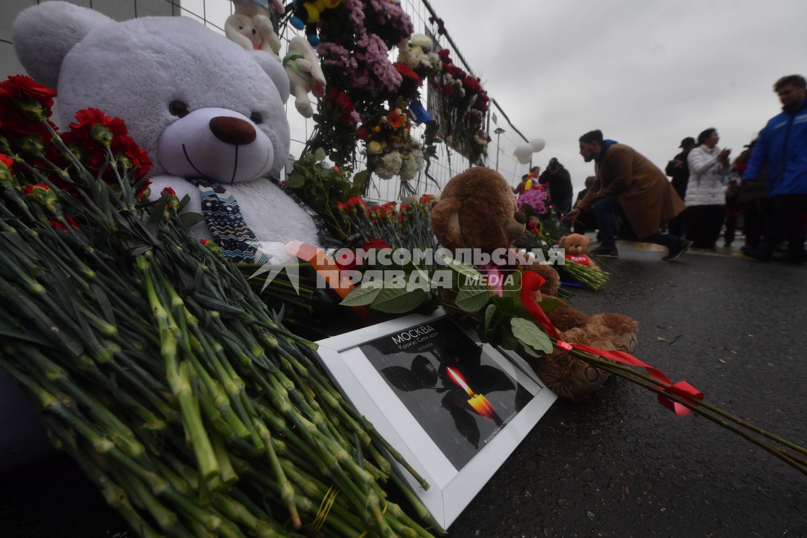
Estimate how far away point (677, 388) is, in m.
0.707
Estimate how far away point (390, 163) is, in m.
2.279
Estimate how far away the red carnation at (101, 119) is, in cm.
60.3
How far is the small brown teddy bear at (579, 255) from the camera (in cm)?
224.2
